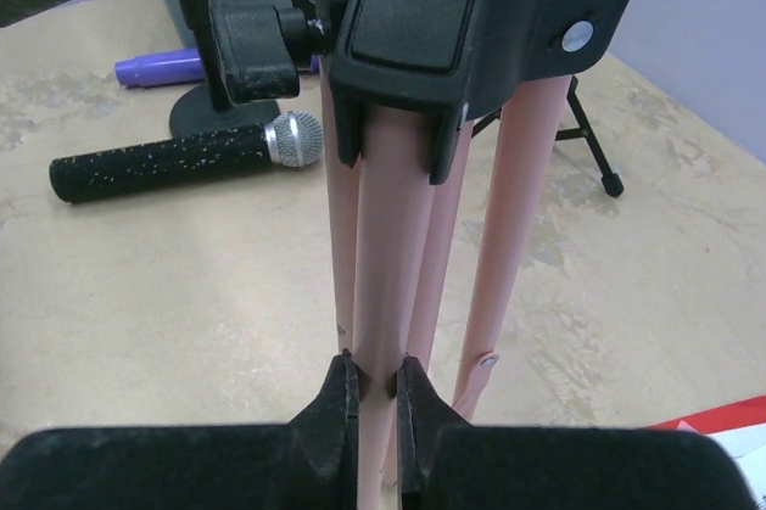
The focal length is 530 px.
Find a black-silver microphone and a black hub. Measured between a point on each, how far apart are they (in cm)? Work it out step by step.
Black-silver microphone: at (185, 161), depth ≈ 46.2 cm
Black hub: at (471, 27), depth ≈ 8.2 cm
Gap in the image plane ≈ 19.4 cm
Depth gap = 46.2 − 8.2 = 38.0 cm
Total distance = √(gap in the image plane² + depth gap²) = √(19.4² + 38.0²) = 42.7 cm
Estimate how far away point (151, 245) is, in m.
0.443
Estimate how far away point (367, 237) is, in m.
0.104
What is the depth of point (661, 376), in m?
0.383
